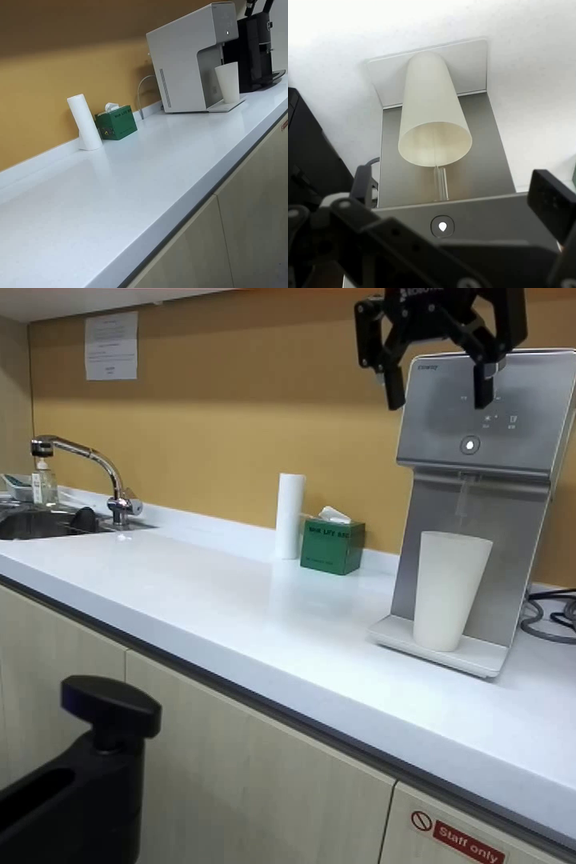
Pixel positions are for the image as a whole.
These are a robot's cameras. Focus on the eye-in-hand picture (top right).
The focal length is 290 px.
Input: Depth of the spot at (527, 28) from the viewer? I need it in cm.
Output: 44 cm
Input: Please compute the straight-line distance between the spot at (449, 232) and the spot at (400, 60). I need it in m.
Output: 0.28 m
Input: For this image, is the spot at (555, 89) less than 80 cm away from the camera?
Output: yes
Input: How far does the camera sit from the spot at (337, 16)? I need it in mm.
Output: 398 mm
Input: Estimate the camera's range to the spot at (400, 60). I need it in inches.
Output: 18 in
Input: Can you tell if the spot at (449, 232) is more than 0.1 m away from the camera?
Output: yes
